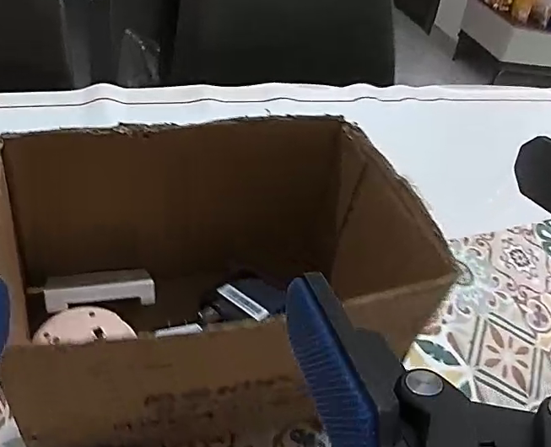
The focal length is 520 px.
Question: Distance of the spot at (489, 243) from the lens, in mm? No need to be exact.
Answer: 524 millimetres.

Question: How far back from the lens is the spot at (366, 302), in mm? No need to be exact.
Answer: 238 millimetres.

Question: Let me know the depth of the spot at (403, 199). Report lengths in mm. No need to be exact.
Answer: 306 millimetres.

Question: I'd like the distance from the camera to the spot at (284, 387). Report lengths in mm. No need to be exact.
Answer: 280 millimetres.

